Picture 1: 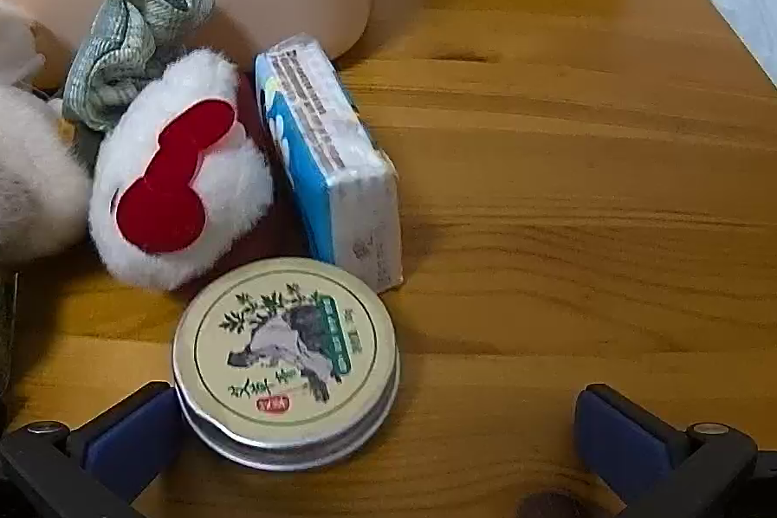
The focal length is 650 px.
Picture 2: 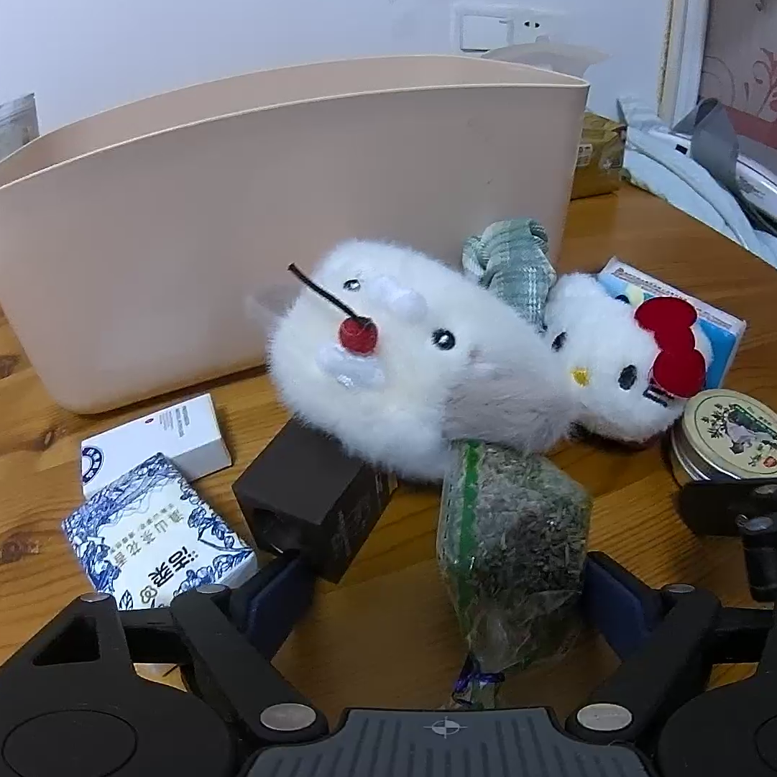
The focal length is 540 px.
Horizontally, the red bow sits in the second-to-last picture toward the left.
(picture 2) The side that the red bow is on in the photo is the right.
